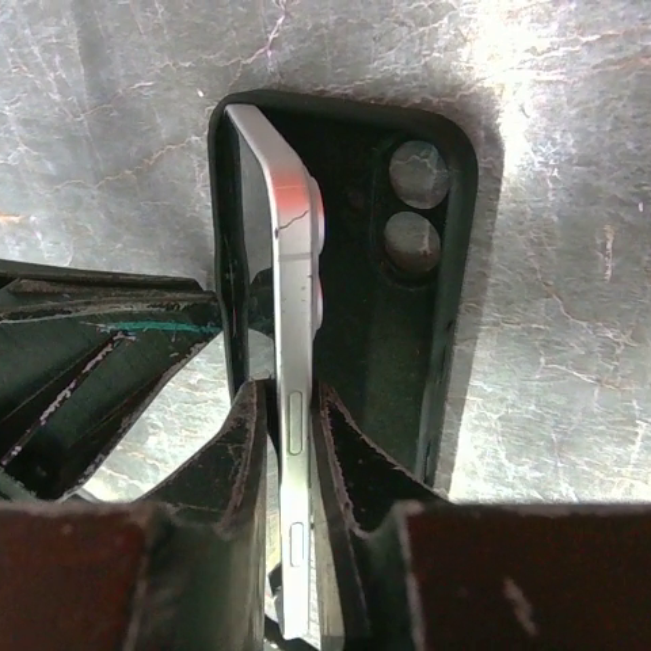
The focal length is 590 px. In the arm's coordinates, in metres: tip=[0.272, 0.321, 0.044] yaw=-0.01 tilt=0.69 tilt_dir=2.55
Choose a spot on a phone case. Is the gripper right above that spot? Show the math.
Phone case: pixel (398, 327)
Where the gripper would land: (357, 337)
Offset right in the image ≈ 0.013 m
Offset up in the image ≈ 0.007 m
Image right, in the arm's axes = (cos(yaw), sin(yaw)) = (cos(-0.01), sin(-0.01)) = (1.000, -0.010)
Image up, in the arm's axes = (-sin(yaw), cos(yaw)) = (0.010, 1.000)
Move = offset right × image right + offset up × image up = 0.013 × (1.000, -0.010) + 0.007 × (0.010, 1.000) = (0.013, 0.007) m
Goal = tip + move = (0.272, 0.321) + (0.013, 0.007) = (0.285, 0.328) m
Length of the move = √(0.013² + 0.007²) = 0.015 m
Lined up (within 0.02 m)? 0.015 < 0.02, so yes
